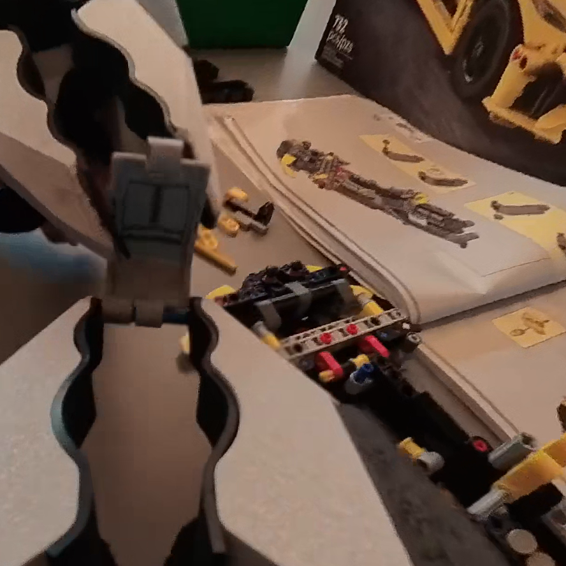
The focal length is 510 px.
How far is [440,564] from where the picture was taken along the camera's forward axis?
0.070 m

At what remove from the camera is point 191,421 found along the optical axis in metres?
0.220

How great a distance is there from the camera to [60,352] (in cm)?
9.9

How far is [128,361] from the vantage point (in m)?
0.233

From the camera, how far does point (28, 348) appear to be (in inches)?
3.88

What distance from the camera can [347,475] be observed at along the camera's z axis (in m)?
0.082

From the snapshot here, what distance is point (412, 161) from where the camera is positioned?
0.476 m

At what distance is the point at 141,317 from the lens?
13.2 centimetres

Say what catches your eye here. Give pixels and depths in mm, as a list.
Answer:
- open instruction book (402, 208): 402 mm
- table (4, 275): 247 mm
- half-built black chassis (309, 308): 274 mm
